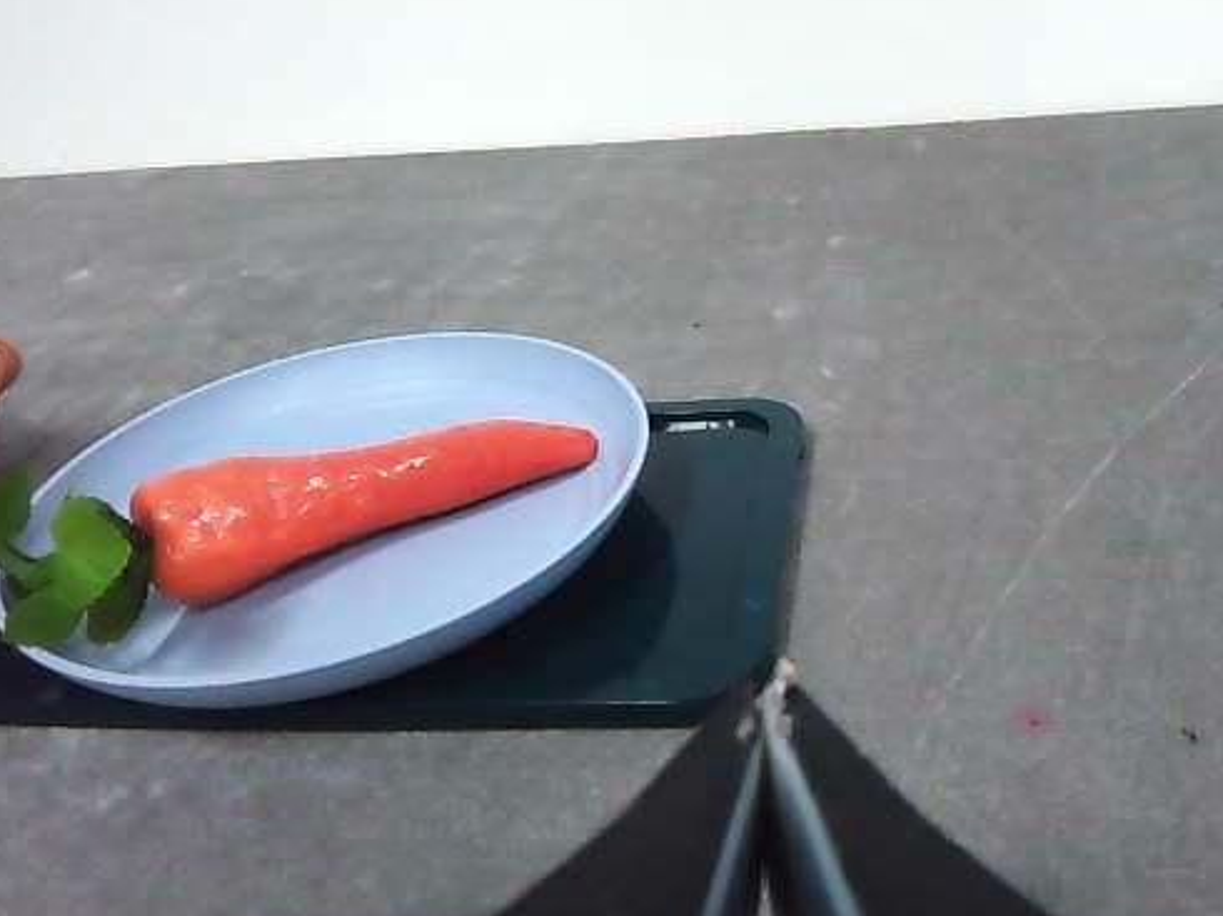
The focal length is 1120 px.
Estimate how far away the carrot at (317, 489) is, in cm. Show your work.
True size ≈ 11.0 cm
Edges: (151, 552), (506, 419)
Size in pixels = √((506 - 151)² + (552 - 419)²) = 379 px
Distance from the camera = focal length · true size / size in pixels = 1120 · 11.0 / 379 = 32.5 cm
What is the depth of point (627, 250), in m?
0.58
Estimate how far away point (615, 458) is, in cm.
37.4
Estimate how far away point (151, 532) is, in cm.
31.7
